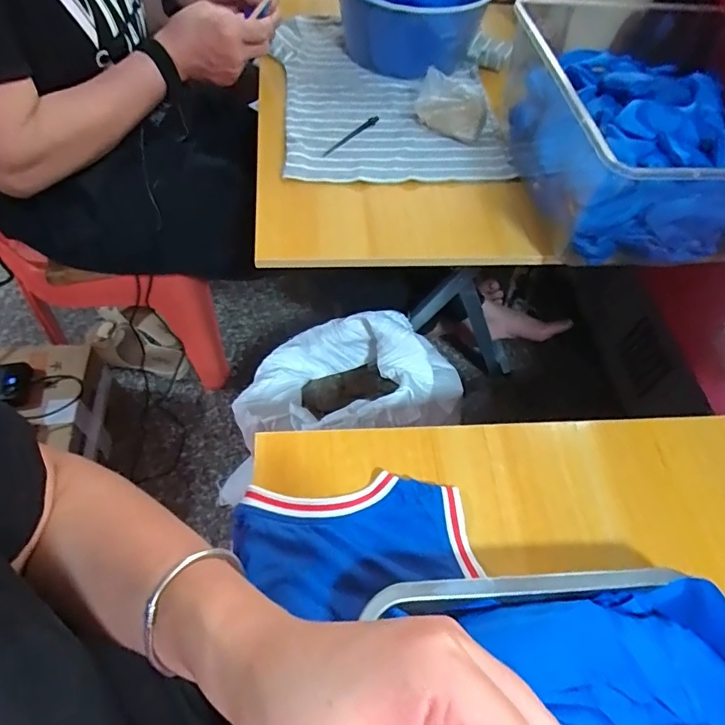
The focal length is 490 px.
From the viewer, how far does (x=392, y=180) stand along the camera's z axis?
600 millimetres

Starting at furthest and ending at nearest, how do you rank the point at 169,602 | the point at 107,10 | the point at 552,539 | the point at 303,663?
the point at 107,10 → the point at 552,539 → the point at 169,602 → the point at 303,663

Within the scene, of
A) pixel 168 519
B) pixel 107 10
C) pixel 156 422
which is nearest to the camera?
pixel 168 519

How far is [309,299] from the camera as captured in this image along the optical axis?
1148mm

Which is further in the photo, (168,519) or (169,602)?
(168,519)

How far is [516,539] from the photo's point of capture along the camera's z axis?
16.09 inches

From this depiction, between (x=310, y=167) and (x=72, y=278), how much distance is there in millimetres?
443

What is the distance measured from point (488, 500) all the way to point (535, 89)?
1.656 ft

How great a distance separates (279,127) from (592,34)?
2.029 feet

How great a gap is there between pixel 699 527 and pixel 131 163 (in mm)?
747

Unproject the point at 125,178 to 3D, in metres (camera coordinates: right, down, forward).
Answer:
(-0.307, -0.238, 0.640)

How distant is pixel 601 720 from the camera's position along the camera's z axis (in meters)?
0.283

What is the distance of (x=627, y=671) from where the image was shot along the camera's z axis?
303 millimetres

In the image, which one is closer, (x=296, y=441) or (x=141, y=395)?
(x=296, y=441)

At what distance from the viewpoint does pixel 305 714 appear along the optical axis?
0.158 metres

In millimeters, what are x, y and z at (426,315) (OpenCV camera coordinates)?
(112, -82, 859)

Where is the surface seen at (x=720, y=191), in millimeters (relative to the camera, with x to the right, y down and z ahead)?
(353, -169, 487)

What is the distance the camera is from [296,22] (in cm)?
84.1

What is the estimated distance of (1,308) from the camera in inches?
47.91

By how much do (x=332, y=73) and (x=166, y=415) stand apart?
0.699 metres

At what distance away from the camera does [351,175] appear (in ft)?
1.930

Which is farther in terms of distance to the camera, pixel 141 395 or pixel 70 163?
pixel 141 395

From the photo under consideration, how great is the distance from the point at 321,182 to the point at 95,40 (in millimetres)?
370
